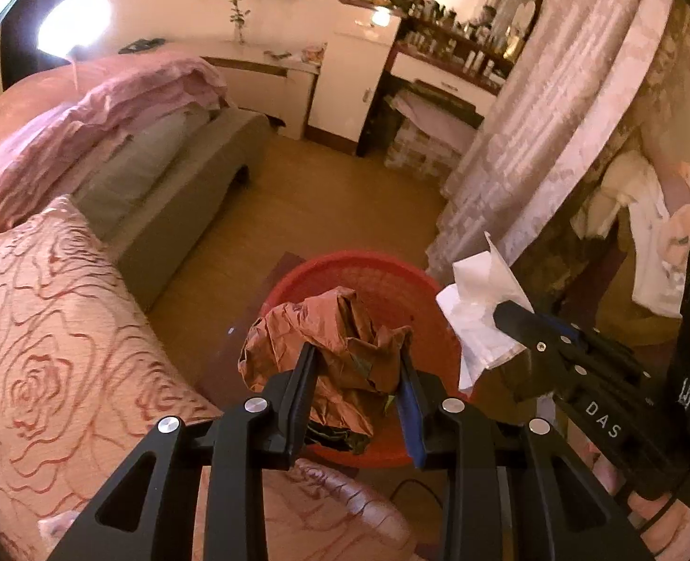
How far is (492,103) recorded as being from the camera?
0.938m

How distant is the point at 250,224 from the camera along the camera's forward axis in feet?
3.251

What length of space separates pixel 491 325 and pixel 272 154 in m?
1.332

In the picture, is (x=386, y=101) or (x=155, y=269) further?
(x=386, y=101)

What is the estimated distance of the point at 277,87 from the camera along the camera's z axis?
1.171 meters

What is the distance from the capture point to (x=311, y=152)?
1.334 meters

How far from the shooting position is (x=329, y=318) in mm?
104

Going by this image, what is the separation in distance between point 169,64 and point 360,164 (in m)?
1.016

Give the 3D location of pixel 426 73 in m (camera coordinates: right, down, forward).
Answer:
(0.333, -0.864, 0.955)

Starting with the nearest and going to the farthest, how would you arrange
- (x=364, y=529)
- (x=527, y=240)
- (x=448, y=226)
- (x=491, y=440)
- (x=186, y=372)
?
(x=491, y=440)
(x=364, y=529)
(x=527, y=240)
(x=186, y=372)
(x=448, y=226)

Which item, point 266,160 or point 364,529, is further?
point 266,160

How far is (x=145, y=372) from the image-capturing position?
0.462 ft

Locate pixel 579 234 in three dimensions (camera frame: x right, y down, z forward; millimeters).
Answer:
(614, -122, 572)

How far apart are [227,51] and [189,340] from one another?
5.082 ft

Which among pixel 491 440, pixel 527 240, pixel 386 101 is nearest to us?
pixel 491 440

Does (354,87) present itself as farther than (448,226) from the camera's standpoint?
Yes

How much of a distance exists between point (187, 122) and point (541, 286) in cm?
121.7

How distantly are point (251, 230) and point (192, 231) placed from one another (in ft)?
0.734

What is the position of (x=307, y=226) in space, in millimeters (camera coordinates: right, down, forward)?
(-138, -198, 1044)

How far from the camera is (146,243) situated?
61.0 centimetres

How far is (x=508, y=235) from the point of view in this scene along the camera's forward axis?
0.630m

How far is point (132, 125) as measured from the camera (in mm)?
501

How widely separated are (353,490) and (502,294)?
20.7 cm
